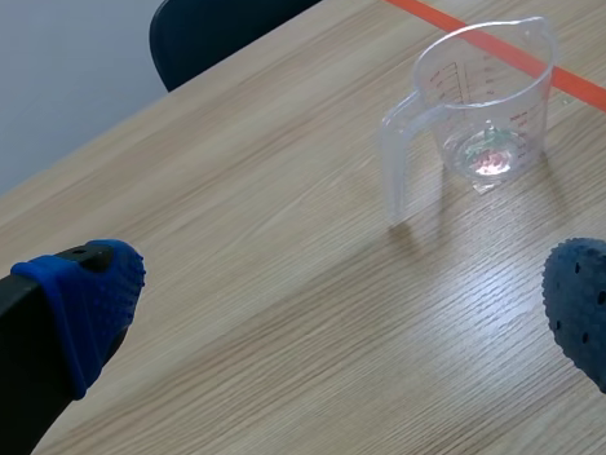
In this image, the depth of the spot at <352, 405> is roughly 12.1 inches.
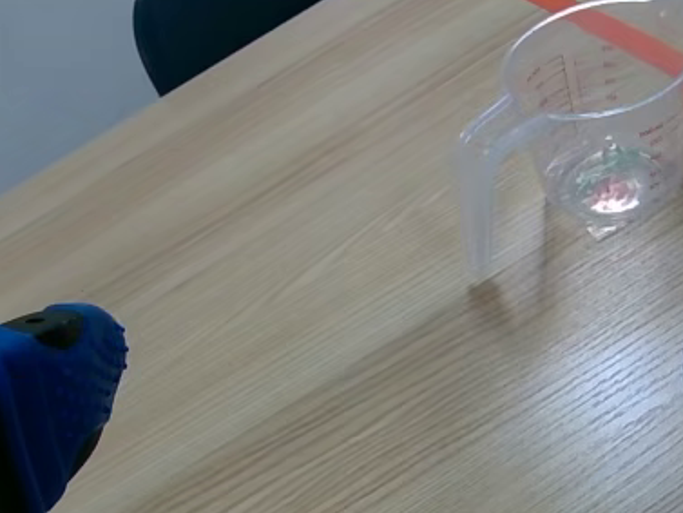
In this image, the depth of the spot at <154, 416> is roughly 16.0 inches.
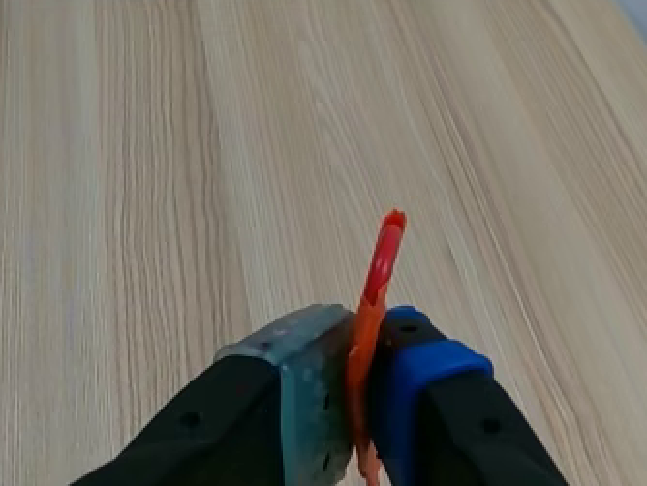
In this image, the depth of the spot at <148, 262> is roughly 19.6 inches.
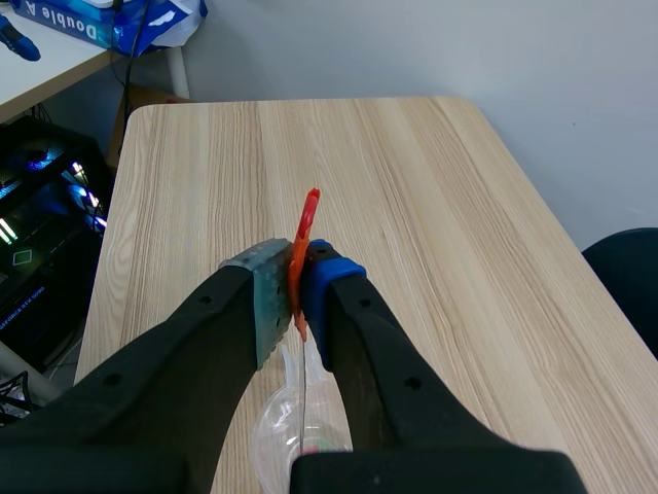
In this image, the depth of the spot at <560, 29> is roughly 23.5 inches.
